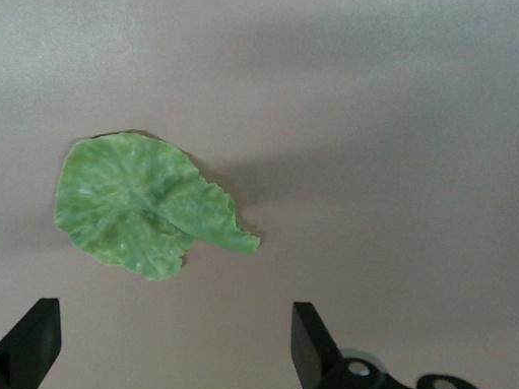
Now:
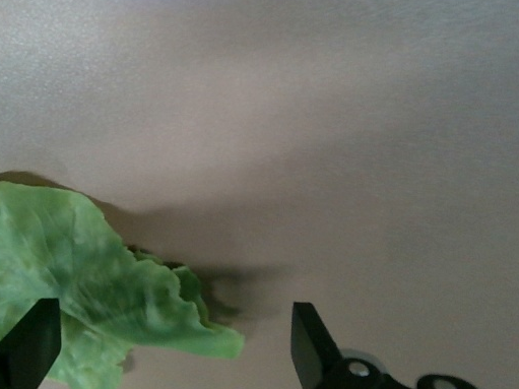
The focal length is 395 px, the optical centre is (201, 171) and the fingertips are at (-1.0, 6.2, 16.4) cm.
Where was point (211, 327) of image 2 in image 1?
[241, 231]
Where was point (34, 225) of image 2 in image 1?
[146, 161]
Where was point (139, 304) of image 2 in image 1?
[202, 212]
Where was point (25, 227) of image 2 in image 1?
[141, 161]
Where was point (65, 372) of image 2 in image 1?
[143, 262]
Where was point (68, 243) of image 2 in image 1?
[162, 174]
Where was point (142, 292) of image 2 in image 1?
[206, 204]
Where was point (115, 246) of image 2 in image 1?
[193, 175]
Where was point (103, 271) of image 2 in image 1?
[184, 190]
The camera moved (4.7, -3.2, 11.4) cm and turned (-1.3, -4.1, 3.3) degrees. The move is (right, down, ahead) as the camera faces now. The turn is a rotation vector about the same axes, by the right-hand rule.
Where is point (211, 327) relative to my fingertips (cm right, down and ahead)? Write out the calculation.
Same point in image 1: (241, 231)
Lens distortion: small
With the camera's turn undone = (241, 231) rotated by (1.3, 4.1, -3.3) degrees = (273, 219)
Shift in y = 219 − 327 = -108 px
Pixels from centre = 219 − 171 = 48 px
Depth = (focal length × move down − pixels from centre × move ahead) ÷ shift = (395 × (-3.2) − 48 × 11.4) ÷ (-108) = (-1264 − 547.2) ÷ (-108) = -1811.2 ÷ (-108) = 16.8 cm
Right of the camera = (x − centre x) × depth ÷ focal length = (211 − 201) × 16.8 ÷ 395 = 0.4 cm
Down from the camera = (y − centre y) × depth ÷ focal length = (327 − 171) × 16.8 ÷ 395 = 6.6 cm
Offset = (right, down, depth) − fingertips = (0.4, 6.6, 16.8) − (-1.0, 6.2, 16.4) = (1.4, 0.4, 0.4) cm
Between the fingers? yes
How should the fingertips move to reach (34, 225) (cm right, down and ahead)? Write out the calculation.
Same point in image 1: (146, 161)
Lens distortion: small
With the camera's turn undone = (146, 161) rotated by (1.3, 4.1, -3.3) degrees = (174, 154)
Shift in x = 174 − 34 = 140 px
Pixels from centre = 174 − 201 = -27 px
Depth = (focal length × move right − pixels from centre × move ahead) ÷ shift = (395 × 4.7 − (-27) × 11.4) ÷ 140 = (1856.5 − (-307.8)) ÷ 140 = 2164.3 ÷ 140 = 15.5 cm
Right of the camera = (x − centre x) × depth ÷ focal length = (34 − 201) × 15.5 ÷ 395 = -6.6 cm
Down from the camera = (y − centre y) × depth ÷ focal length = (225 − 171) × 15.5 ÷ 395 = 2.1 cm
Offset = (right, down, depth) − fingertips = (-6.6, 2.1, 15.5) − (-1.0, 6.2, 16.4) = (-5.6, -4.1, -0.9) cm
Between the fingers? no
